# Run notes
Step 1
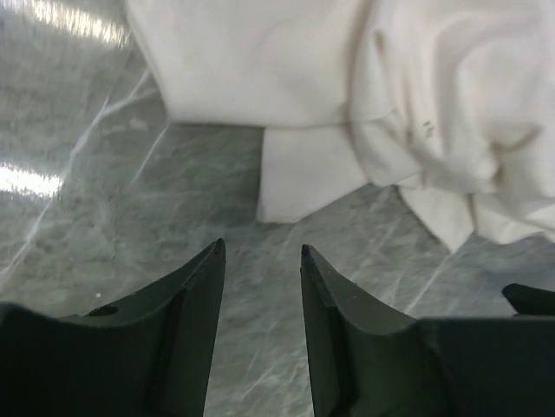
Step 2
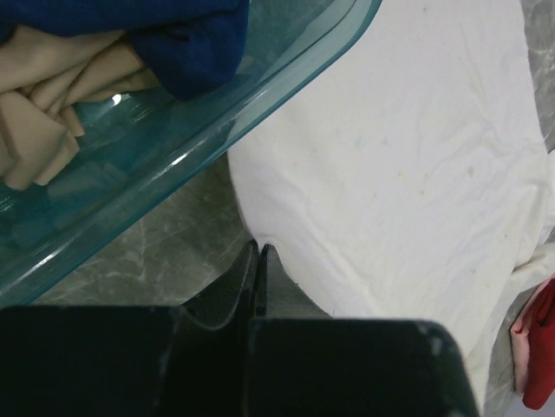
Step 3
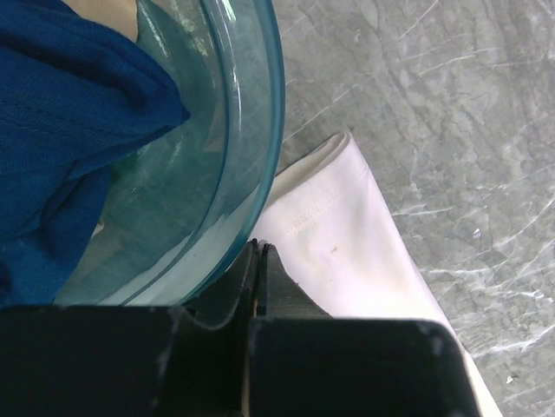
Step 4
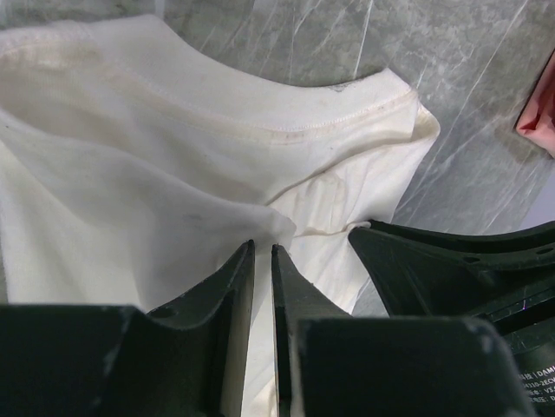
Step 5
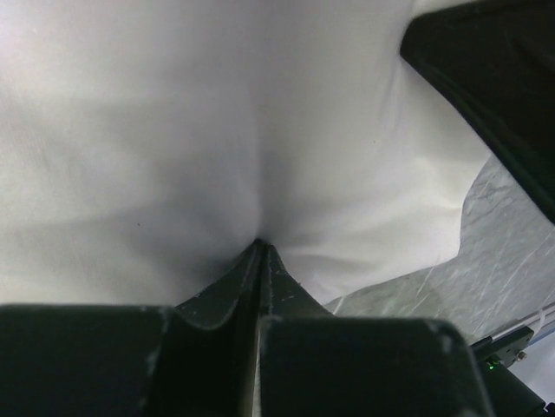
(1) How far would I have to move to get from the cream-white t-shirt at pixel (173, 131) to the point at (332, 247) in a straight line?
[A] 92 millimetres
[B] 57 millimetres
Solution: [A] 92 millimetres
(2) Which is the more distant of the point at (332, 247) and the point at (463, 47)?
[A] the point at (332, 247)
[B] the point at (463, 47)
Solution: [A] the point at (332, 247)
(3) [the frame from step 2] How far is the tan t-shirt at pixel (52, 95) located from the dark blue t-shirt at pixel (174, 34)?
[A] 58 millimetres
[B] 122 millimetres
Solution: [A] 58 millimetres
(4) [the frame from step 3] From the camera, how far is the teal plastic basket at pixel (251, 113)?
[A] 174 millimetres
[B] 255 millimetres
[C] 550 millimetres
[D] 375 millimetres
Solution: [A] 174 millimetres
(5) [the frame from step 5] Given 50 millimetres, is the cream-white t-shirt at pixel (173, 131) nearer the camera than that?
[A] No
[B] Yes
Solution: [A] No
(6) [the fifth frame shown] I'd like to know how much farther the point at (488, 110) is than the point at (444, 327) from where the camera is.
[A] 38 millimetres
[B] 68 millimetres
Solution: [B] 68 millimetres
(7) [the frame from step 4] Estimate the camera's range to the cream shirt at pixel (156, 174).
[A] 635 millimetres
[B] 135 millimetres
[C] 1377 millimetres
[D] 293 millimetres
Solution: [B] 135 millimetres
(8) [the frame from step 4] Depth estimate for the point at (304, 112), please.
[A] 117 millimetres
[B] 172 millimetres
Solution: [B] 172 millimetres
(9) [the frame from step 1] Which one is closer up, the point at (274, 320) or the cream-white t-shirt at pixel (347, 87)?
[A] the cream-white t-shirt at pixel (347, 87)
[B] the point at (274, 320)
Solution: [A] the cream-white t-shirt at pixel (347, 87)
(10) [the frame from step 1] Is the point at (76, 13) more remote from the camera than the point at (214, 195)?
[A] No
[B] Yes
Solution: [A] No
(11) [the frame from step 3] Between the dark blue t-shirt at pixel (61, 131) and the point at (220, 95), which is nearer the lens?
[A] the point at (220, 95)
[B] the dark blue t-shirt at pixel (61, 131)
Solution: [B] the dark blue t-shirt at pixel (61, 131)
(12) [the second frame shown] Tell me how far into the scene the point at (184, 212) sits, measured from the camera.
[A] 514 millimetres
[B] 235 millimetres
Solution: [B] 235 millimetres
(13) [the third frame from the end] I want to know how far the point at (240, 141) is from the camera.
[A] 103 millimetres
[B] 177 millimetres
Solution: [B] 177 millimetres
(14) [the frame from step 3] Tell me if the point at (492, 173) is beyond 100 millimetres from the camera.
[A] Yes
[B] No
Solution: [A] Yes
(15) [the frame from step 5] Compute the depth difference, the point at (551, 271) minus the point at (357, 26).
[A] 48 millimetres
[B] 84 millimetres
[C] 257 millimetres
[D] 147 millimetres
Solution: [C] 257 millimetres
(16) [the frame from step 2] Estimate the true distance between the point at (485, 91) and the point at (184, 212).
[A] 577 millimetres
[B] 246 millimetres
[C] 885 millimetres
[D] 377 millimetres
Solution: [D] 377 millimetres
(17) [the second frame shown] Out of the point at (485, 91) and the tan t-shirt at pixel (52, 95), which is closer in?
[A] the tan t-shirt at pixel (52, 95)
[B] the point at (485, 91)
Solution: [A] the tan t-shirt at pixel (52, 95)
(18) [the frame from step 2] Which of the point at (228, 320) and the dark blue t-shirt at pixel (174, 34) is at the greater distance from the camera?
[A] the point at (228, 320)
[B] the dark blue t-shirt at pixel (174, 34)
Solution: [B] the dark blue t-shirt at pixel (174, 34)
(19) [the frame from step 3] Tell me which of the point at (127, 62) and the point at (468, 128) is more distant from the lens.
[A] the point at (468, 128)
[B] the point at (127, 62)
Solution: [A] the point at (468, 128)
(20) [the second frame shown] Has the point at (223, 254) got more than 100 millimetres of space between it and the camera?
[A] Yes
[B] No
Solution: [A] Yes
